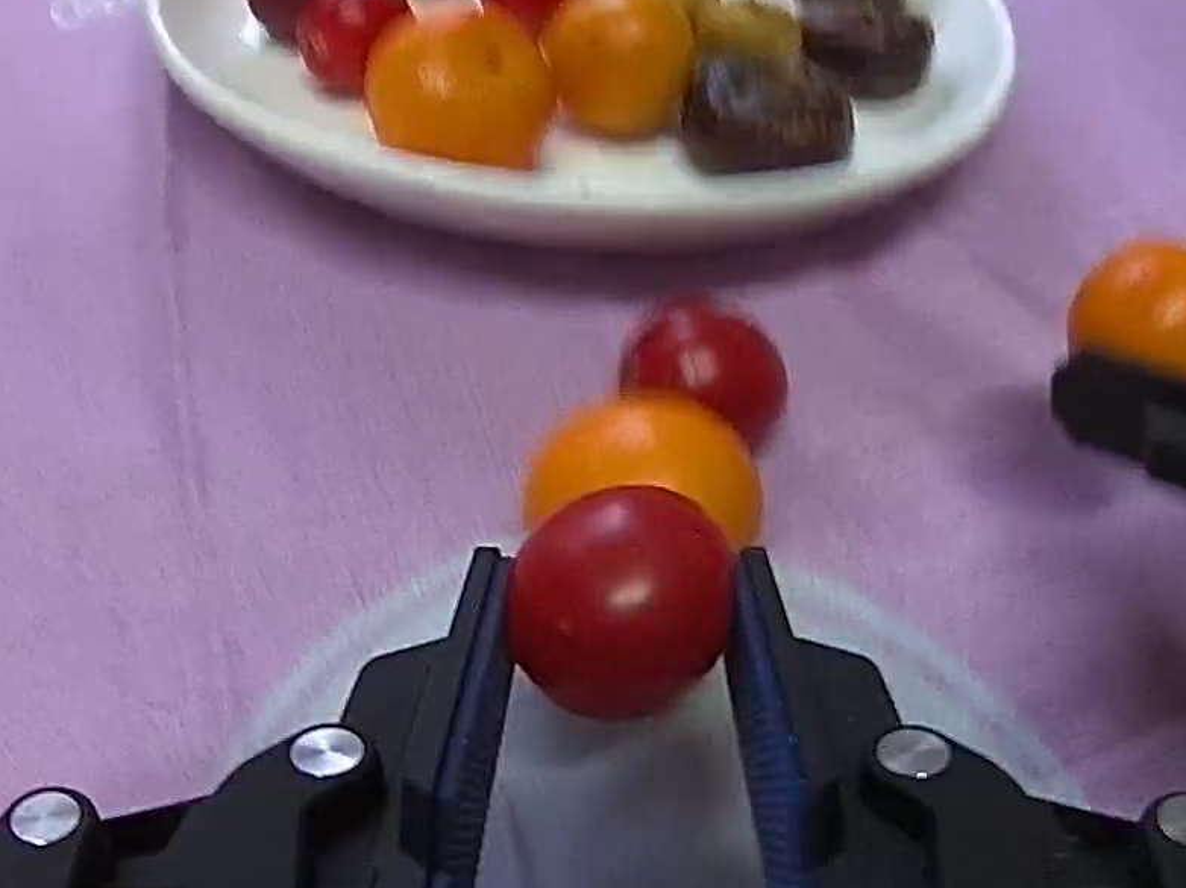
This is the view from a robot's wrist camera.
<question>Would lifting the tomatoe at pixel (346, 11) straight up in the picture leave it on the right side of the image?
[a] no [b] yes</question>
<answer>a</answer>
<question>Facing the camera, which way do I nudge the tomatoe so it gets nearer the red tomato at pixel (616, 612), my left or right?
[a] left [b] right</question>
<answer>a</answer>
